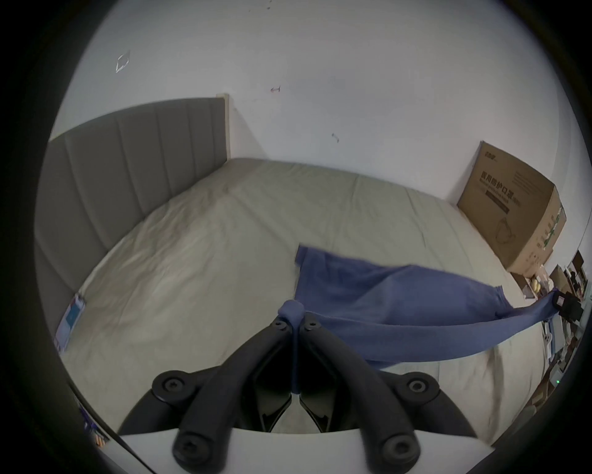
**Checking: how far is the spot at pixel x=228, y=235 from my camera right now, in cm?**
Approximately 39.3 cm.

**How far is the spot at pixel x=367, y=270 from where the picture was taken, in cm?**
Approximately 33.6 cm.

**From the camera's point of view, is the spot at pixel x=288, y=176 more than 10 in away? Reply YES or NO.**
YES.

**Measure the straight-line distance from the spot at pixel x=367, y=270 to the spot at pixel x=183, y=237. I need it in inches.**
Approximately 16.9 in.

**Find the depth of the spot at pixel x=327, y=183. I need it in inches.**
Approximately 27.6 in.

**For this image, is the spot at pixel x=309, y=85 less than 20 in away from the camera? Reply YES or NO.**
NO.

